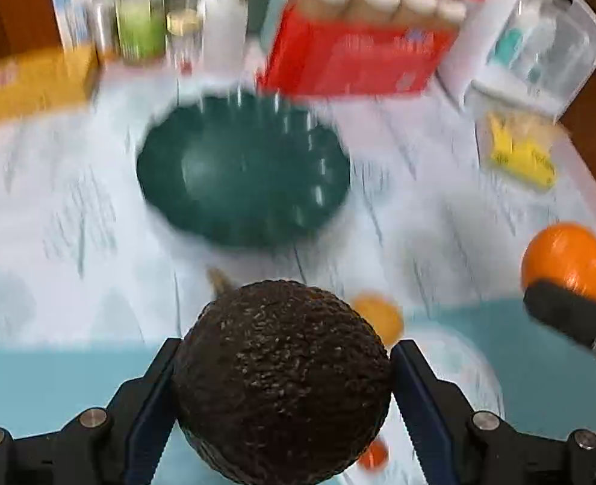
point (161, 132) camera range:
0.40 m
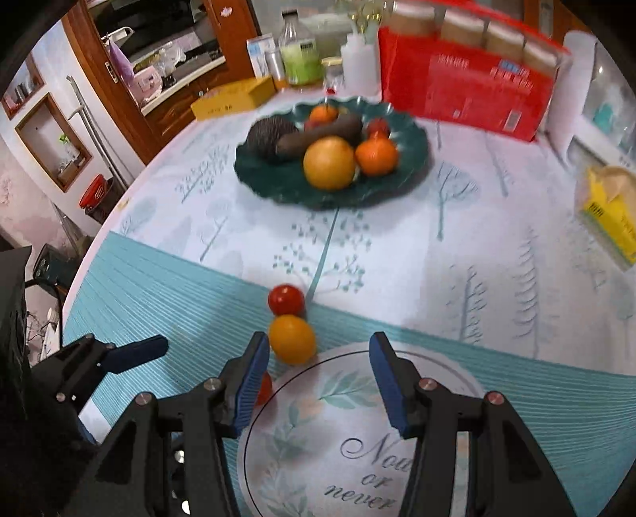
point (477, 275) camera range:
0.18 m
